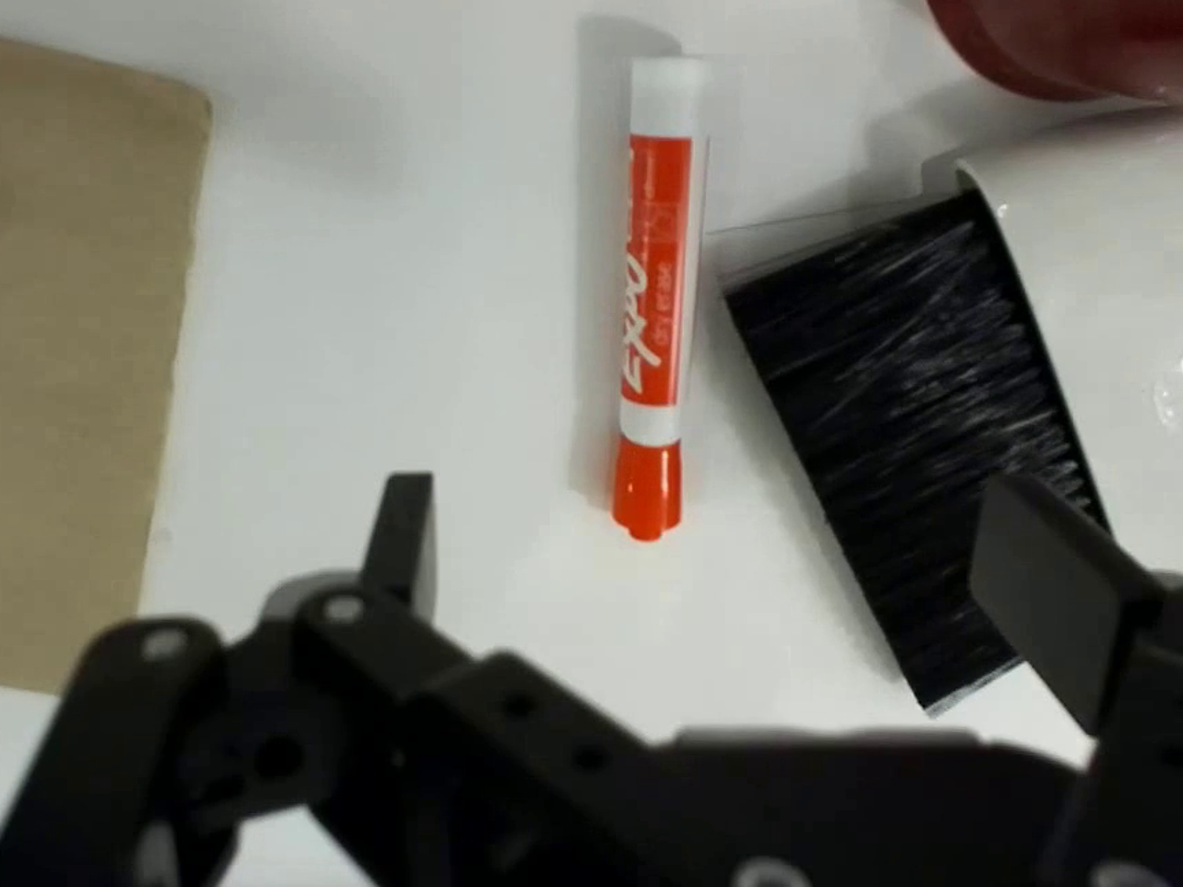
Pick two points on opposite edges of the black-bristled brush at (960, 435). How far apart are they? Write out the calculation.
True size: about 6.4 cm
Edge pixels: (819, 503), (1060, 388)
Apparent size = sqrt((1060 - 819)^2 + (503 - 388)^2) = 267 px
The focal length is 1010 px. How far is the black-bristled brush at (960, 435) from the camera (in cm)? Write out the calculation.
Depth = focal length * true size / apparent size = 1010 * 6.4 / 267 = 24.2 cm
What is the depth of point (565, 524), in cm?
27.4
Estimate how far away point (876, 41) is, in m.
0.235
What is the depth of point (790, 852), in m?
0.073
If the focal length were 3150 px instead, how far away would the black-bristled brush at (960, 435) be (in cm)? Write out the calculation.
Depth = focal length * true size / apparent size = 3150 * 6.4 / 267 = 75.5 cm
